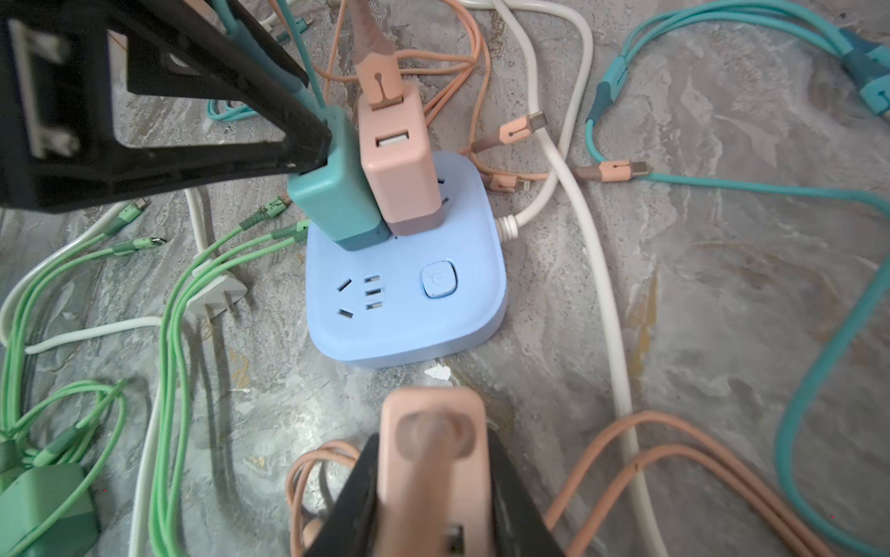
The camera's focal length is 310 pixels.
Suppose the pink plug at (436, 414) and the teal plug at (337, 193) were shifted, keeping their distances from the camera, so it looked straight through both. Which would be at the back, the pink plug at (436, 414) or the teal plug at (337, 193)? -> the teal plug
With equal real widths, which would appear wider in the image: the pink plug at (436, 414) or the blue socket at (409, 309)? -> the pink plug
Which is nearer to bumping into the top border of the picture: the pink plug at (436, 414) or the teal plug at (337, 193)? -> the teal plug
